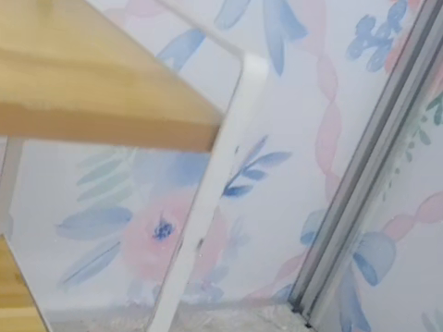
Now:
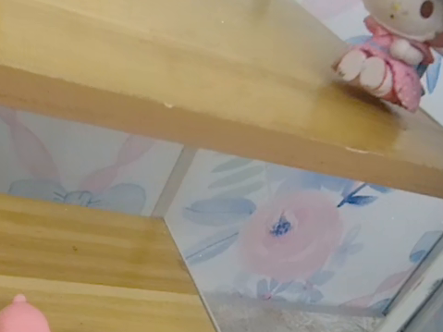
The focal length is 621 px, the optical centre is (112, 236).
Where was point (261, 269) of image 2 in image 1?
[153, 276]
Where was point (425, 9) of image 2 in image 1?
moved
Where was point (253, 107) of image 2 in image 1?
out of view
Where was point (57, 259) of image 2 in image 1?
out of view
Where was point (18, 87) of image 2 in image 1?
out of view
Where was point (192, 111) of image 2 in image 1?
out of view
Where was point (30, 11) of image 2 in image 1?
out of view
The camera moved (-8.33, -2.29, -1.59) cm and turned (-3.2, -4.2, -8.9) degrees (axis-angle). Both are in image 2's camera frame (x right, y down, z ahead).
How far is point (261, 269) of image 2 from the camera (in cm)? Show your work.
In image 1: (153, 276)
Lens distortion: small
With the camera's turn undone = (153, 276) rotated by (3.2, 4.2, 8.9) degrees = (195, 251)
Parallax in x = 195 − 261 = -66 px
Pixels from centre = 195 − 112 = 83 px
Depth = (focal length × move right − pixels from centre × move ahead) / parallax = (621 × (-8.33) − 83 × (-1.59)) / (-66) = (-5172.93 − (-131.97)) / (-66) = -5040.96 / (-66) = 76.4 cm
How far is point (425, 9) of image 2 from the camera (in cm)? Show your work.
In image 1: it moved, so can't triangulate
Depth ≈ 22.8 cm
